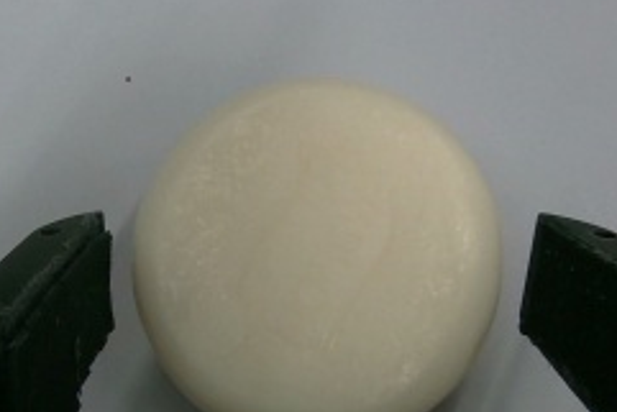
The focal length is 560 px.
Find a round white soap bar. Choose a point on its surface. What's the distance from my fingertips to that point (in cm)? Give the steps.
Where the fingertips would meet: pixel (316, 247), depth: about 11.4 cm
Round white soap bar: pixel (316, 241), depth: about 9.2 cm
Forward = object depth - fingertip depth = 9.2 - 11.4 = -2.2 cm
Right of the fingertips: about -0.2 cm
Down from the fingertips: about -0.2 cm
Distance = sqrt(forward^2 + right^2 + down^2) = sqrt((-2.2)^2 + (-0.2)^2 + (-0.2)^2) = 2.2 cm
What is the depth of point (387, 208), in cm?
9.3
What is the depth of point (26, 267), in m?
0.076
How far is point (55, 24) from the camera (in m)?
0.148
